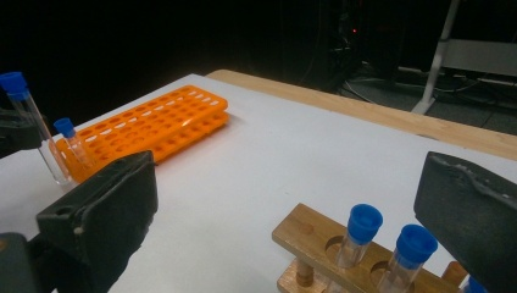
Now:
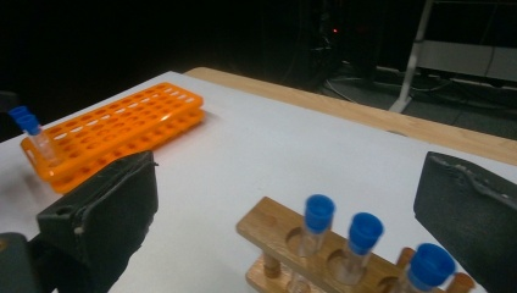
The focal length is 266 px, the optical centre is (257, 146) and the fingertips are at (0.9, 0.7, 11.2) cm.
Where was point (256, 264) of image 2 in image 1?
[288, 271]
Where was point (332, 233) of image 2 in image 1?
[375, 244]
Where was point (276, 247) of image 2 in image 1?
[315, 256]
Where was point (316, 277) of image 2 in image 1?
[358, 289]
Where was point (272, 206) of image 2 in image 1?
[308, 214]
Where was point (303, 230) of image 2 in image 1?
[344, 240]
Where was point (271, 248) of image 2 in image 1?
[310, 258]
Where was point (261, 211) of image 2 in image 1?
[297, 219]
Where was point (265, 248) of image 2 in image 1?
[303, 257]
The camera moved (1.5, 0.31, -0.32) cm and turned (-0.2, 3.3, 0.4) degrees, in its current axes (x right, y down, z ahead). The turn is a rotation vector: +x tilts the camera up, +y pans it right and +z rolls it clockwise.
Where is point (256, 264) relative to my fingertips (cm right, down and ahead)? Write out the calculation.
In image 1: (288, 271)
Lens distortion: small
Corrected for the turn = (288, 271) rotated by (0.2, -3.3, -0.4) degrees = (273, 269)
Parallax in x = 273 - 256 = 17 px
Pixels from centre = 273 - 257 = 16 px
Depth = (focal length * move right - pixels from centre * move ahead) / parallax = (266 * 1.5 - 16 * (-0.32)) / 17 = (399 - (-5.12)) / 17 = 404.12 / 17 = 23.8 cm
Right of the camera = (x - centre x) * depth / focal length = (256 - 257) * 23.8 / 266 = -0.1 cm
Down from the camera = (y - centre y) * depth / focal length = (264 - 146) * 23.8 / 266 = 10.6 cm
Offset = (right, down, depth) - fingertips = (-0.1, 10.6, 23.8) - (0.9, 0.7, 11.2) = (-1.0, 9.9, 12.6) cm
Between the fingers? no
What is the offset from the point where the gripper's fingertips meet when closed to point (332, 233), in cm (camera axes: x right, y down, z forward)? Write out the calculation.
In image 1: (375, 244)
Lens distortion: small
Corrected for the turn = (375, 244) rotated by (0.2, -3.3, -0.4) degrees = (358, 240)
Parallax in x = 358 - 332 = 26 px
Pixels from centre = 358 - 257 = 101 px
Depth = (focal length * move right - pixels from centre * move ahead) / parallax = (266 * 1.5 - 101 * (-0.32)) / 26 = (399 - (-32.32)) / 26 = 431.32 / 26 = 16.6 cm
Right of the camera = (x - centre x) * depth / focal length = (332 - 257) * 16.6 / 266 = 4.7 cm
Down from the camera = (y - centre y) * depth / focal length = (233 - 146) * 16.6 / 266 = 5.4 cm
Offset = (right, down, depth) - fingertips = (4.7, 5.4, 16.6) - (0.9, 0.7, 11.2) = (3.8, 4.7, 5.4) cm
Between the fingers? no
